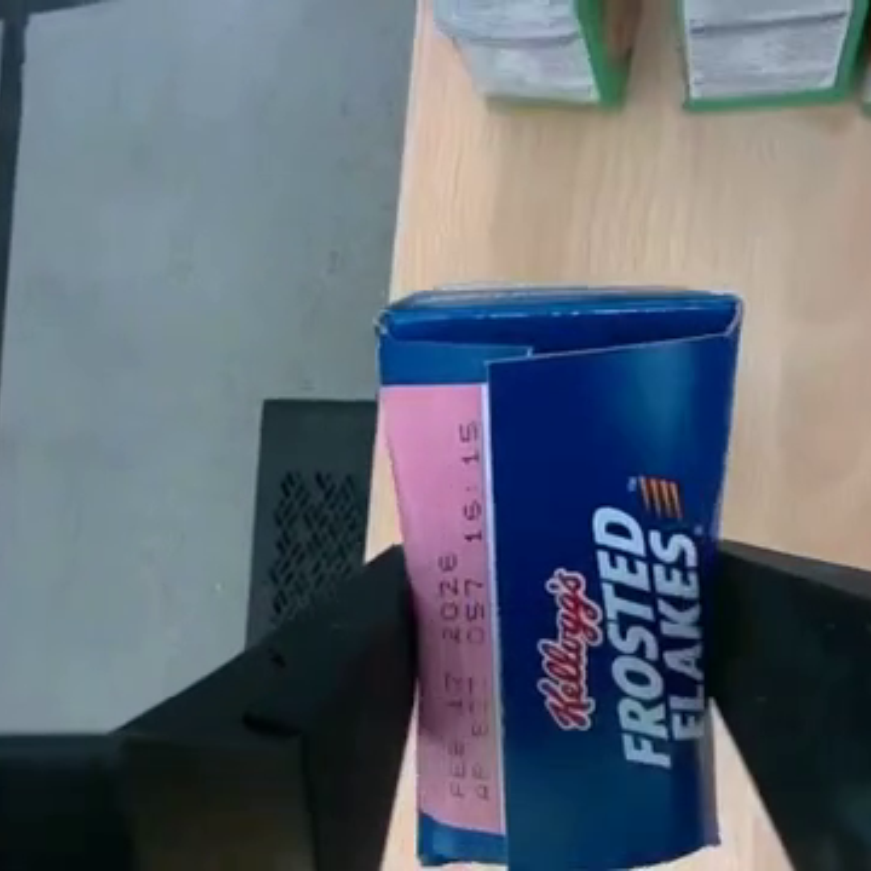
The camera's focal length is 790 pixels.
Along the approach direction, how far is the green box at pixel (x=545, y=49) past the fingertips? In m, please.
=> Roughly 0.119 metres
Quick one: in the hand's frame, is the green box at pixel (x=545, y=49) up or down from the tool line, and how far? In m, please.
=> Up 0.081 metres
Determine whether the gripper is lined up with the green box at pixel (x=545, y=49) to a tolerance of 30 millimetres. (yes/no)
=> No
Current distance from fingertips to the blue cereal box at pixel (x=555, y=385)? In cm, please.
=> Roughly 3.5 centimetres
